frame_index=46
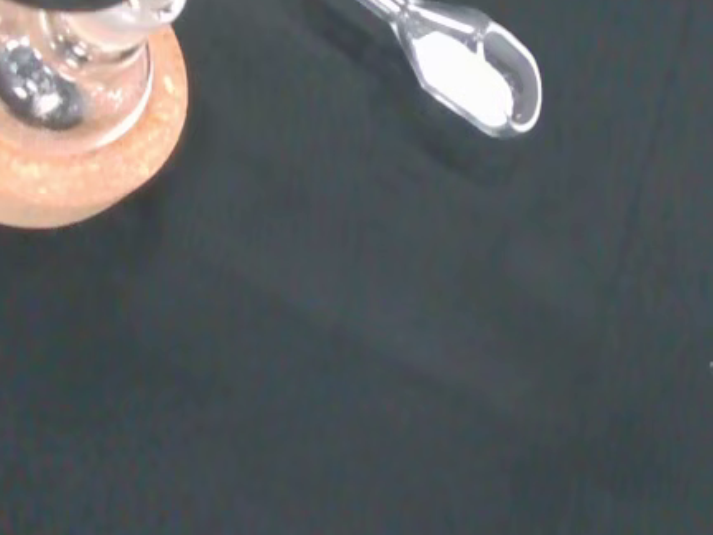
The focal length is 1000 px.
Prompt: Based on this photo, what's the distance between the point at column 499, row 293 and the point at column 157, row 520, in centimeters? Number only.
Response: 15.9

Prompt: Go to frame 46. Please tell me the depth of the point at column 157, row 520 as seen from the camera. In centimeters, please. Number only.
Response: 30.9

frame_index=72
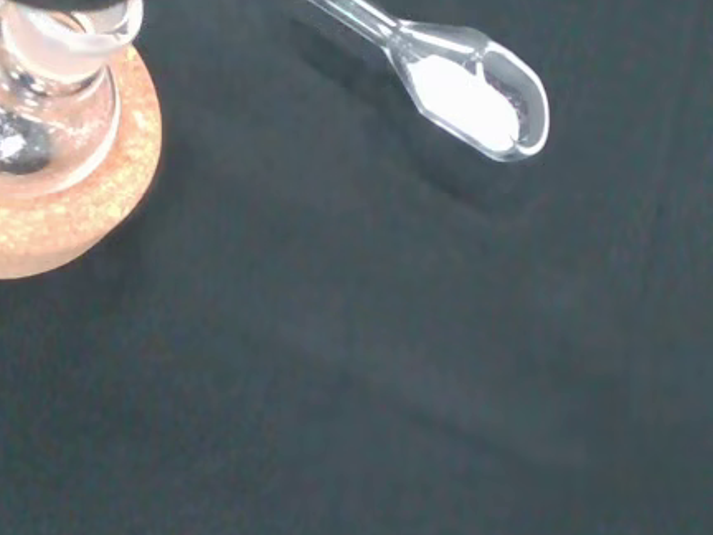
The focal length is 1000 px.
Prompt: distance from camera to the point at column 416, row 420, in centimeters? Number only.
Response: 33.7

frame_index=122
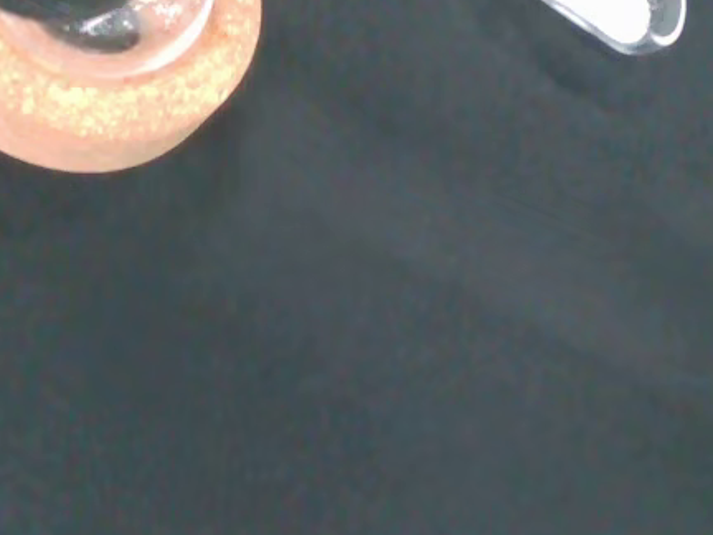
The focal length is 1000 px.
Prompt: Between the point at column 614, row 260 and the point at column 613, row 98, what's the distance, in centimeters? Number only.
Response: 5.5

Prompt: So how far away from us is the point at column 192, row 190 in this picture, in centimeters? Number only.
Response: 26.4

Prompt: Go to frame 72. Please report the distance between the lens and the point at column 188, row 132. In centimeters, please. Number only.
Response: 31.9

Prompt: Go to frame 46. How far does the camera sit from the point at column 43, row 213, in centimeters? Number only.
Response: 28.6

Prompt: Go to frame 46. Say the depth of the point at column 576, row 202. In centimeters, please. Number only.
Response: 42.4

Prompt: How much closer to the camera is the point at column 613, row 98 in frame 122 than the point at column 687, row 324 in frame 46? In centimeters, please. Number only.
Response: 11.6

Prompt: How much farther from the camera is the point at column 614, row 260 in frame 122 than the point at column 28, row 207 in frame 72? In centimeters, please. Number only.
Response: 6.6

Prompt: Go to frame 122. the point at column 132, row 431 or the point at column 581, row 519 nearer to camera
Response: point at column 132, row 431

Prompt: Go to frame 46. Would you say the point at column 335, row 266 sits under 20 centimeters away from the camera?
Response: No.

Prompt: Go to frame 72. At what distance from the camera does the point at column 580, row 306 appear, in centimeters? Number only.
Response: 38.4

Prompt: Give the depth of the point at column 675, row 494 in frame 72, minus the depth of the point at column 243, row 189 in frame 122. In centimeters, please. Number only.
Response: 11.8

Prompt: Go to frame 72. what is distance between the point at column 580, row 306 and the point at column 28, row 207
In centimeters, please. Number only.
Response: 21.3

